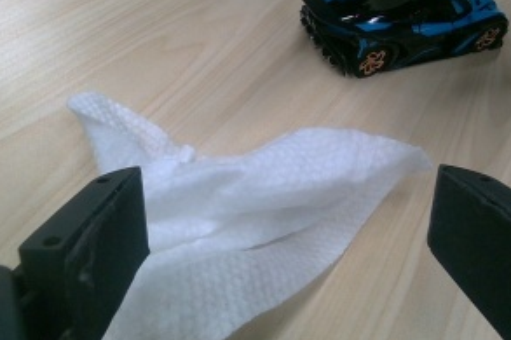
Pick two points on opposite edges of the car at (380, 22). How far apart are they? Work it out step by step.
Actual span ~ 13.0 cm
Edges: (301, 22), (505, 24)
Span in pixels = sqrt((505 - 301)**2 + (24 - 22)**2) = 204 px
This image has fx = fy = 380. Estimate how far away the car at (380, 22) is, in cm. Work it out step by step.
Distance = focal length * actual span / span in pixels = 380 * 13.0 / 204 = 24.2 cm
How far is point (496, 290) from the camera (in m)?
0.073
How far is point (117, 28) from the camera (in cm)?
22.7
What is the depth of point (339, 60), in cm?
22.0
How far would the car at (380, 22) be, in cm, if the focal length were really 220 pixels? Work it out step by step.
Distance = focal length * actual span / span in pixels = 220 * 13.0 / 204 = 14.0 cm
